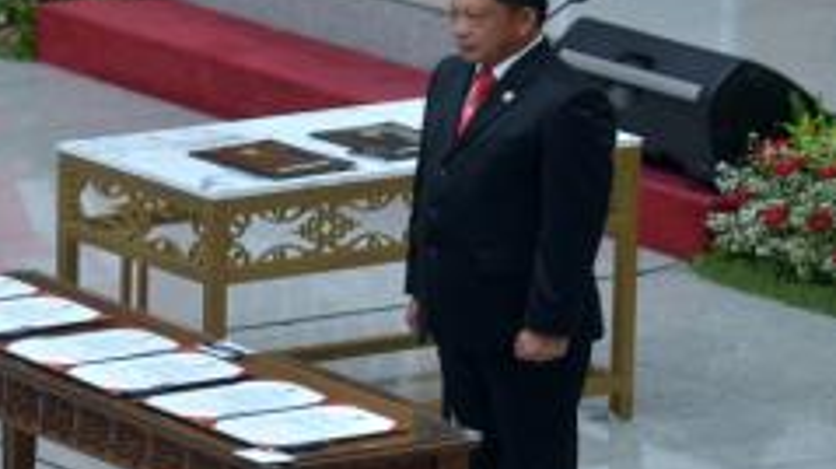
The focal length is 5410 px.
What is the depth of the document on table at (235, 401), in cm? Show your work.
Endpoints: (146, 402), (325, 397)
True size: about 39.4 cm
Size in pixels = sqrt((325 - 146)^2 + (402 - 397)^2) = 179 px
Distance = focal length * true size / size in pixels = 5410 * 39.4 / 179 = 1190.8 cm
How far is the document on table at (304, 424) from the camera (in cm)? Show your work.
Endpoints: (231, 438), (390, 417)
True size: about 34.4 cm
Size in pixels = sqrt((390 - 231)^2 + (438 - 417)^2) = 160 px
Distance = focal length * true size / size in pixels = 5410 * 34.4 / 160 = 1163.2 cm
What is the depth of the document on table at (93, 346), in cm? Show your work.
Endpoints: (17, 356), (173, 339)
True size: about 36.5 cm
Size in pixels = sqrt((173 - 17)^2 + (356 - 339)^2) = 157 px
Distance = focal length * true size / size in pixels = 5410 * 36.5 / 157 = 1257.7 cm
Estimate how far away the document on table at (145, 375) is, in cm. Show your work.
Endpoints: (83, 384), (234, 362)
True size: about 34.5 cm
Size in pixels = sqrt((234 - 83)^2 + (384 - 362)^2) = 153 px
Distance = focal length * true size / size in pixels = 5410 * 34.5 / 153 = 1219.9 cm
